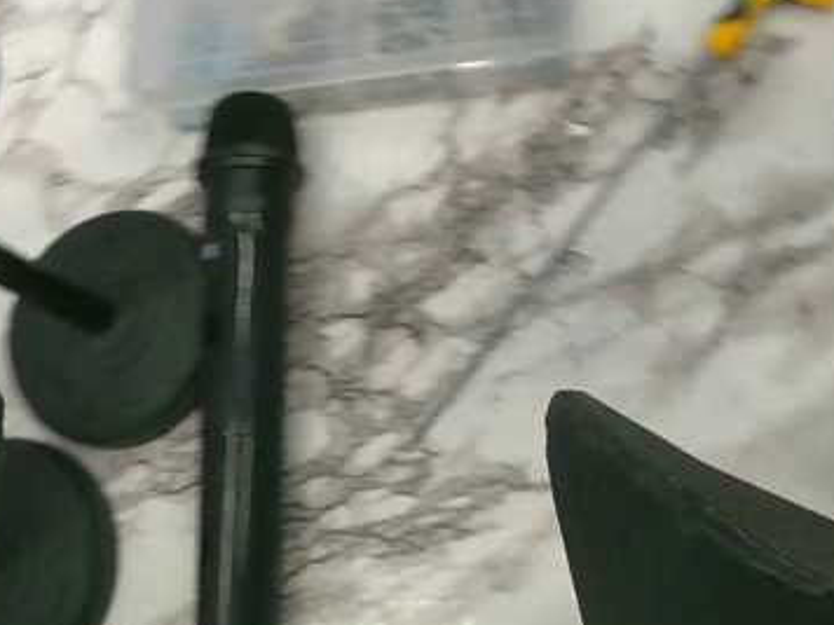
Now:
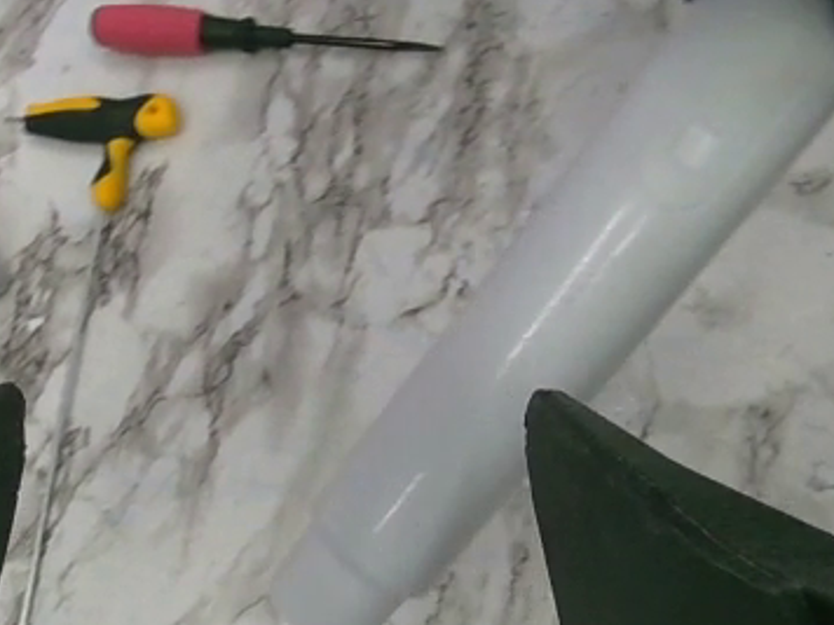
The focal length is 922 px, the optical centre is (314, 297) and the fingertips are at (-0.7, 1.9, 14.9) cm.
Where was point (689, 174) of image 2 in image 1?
out of view
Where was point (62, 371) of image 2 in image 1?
[588, 190]
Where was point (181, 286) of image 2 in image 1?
[753, 171]
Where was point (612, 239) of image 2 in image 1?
out of view
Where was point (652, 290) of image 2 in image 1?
out of view
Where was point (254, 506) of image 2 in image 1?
[729, 422]
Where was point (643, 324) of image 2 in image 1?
out of view
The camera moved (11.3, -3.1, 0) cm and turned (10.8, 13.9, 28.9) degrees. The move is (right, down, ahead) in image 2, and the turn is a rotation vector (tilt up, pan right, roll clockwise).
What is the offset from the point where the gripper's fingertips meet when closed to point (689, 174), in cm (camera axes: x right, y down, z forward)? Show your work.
Match in image 1: out of view, so can't triangulate
Depth by eye ≈ 16.6 cm
Right of the camera = (x − centre x) × depth ÷ focal length = (689 − 314) × 16.6 ÷ 922 = 6.8 cm
Down from the camera = (y − centre y) × depth ÷ focal length = (174 − 297) × 16.6 ÷ 922 = -2.2 cm
Offset = (right, down, depth) − fingertips = (6.8, -2.2, 16.6) − (-0.7, 1.9, 14.9) = (7.5, -4.1, 1.7) cm
Between the fingers? no
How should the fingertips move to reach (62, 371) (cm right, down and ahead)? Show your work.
Match in image 1: (588, 190)
Lens distortion: small
Without the rotation = (588, 190) rotated by (-10.8, -13.9, -28.9) degrees = (324, 299)
Shift in x = 324 − 62 = 262 px
Pixels from centre = 324 − 314 = 10 px
Depth = (focal length × move right − pixels from centre × move ahead) ÷ shift = (922 × 11.3 − 10 × 0) ÷ 262 = (10418.6 − 0) ÷ 262 = 10418.6 ÷ 262 = 39.8 cm
Right of the camera = (x − centre x) × depth ÷ focal length = (62 − 314) × 39.8 ÷ 922 = -10.9 cm
Down from the camera = (y − centre y) × depth ÷ focal length = (371 − 297) × 39.8 ÷ 922 = 3.2 cm
Offset = (right, down, depth) − fingertips = (-10.9, 3.2, 39.8) − (-0.7, 1.9, 14.9) = (-10.2, 1.3, 24.9) cm
Between the fingers? no
